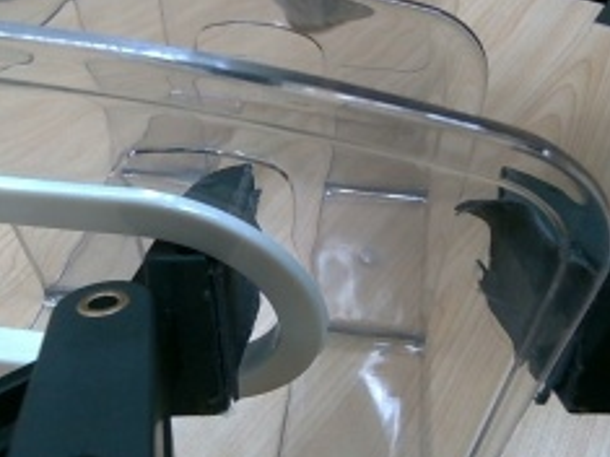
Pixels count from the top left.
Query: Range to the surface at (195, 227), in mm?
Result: Close to 80 millimeters.
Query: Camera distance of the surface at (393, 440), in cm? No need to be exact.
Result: The surface at (393, 440) sits about 18 centimeters away.
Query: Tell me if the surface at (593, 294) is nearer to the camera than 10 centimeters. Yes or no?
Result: Yes
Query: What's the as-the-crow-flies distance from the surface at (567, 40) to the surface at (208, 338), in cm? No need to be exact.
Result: That's roughly 38 centimeters.
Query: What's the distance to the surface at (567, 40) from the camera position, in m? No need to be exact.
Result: Around 0.38 meters.
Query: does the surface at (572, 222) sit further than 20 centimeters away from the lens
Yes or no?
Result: No
